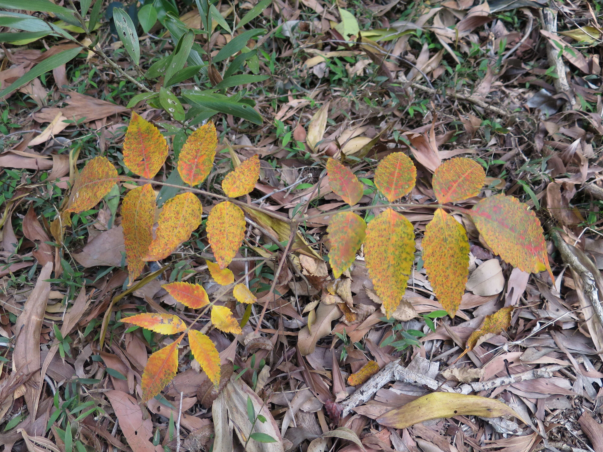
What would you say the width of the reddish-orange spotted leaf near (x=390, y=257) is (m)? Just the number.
0.040
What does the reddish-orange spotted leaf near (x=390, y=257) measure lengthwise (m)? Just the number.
0.090
